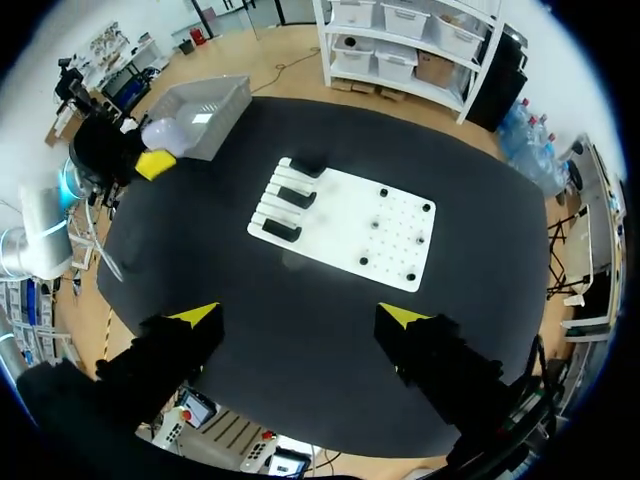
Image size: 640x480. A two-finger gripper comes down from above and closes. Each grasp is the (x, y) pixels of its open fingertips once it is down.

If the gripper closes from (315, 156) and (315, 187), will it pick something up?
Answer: Yes

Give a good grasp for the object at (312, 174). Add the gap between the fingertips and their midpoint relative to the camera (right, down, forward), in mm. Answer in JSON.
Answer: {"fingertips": [[303, 181], [315, 160]], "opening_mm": 46, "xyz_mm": [4, -109, 357]}

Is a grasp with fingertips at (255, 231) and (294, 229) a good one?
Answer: No

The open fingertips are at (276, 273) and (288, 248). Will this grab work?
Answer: No

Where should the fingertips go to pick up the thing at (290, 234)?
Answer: [[280, 246], [290, 222]]

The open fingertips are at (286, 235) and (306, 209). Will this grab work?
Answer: No

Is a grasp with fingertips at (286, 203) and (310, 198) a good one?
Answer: No

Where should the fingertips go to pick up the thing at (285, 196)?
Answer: [[293, 212], [302, 190]]

